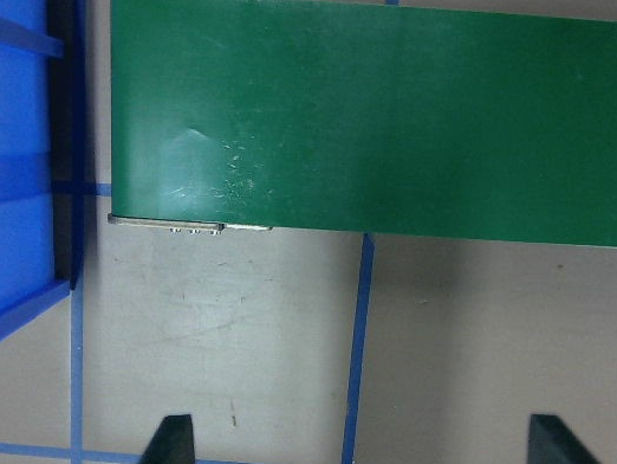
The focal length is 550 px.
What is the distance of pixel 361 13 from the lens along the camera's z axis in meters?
0.353

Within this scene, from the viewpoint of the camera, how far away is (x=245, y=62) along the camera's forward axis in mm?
362

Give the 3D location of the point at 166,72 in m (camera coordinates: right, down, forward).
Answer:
(-0.094, -0.105, 0.364)

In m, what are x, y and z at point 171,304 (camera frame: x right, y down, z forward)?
(-0.115, 0.061, 0.466)

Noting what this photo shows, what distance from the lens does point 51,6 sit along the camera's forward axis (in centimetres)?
42.5

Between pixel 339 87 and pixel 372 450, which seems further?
pixel 372 450

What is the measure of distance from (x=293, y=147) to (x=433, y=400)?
25.7cm

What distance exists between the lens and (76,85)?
0.435 metres

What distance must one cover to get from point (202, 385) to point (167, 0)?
30.8 centimetres

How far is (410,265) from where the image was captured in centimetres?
45.3

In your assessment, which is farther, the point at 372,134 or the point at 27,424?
the point at 27,424

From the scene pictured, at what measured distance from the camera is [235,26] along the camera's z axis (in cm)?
35.7

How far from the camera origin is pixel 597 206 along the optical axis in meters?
0.370

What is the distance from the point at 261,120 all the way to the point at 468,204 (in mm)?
152

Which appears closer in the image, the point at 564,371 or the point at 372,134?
the point at 372,134

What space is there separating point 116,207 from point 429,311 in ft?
0.856

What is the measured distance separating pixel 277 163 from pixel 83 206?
183mm

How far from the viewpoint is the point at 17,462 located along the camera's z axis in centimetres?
49.7

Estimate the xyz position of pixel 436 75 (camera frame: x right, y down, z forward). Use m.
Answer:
(0.085, -0.103, 0.359)

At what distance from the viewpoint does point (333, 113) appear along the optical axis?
0.366m

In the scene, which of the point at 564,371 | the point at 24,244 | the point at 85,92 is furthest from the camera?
the point at 564,371

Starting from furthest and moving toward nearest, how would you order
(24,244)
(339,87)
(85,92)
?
(85,92)
(24,244)
(339,87)

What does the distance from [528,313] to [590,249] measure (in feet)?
0.237
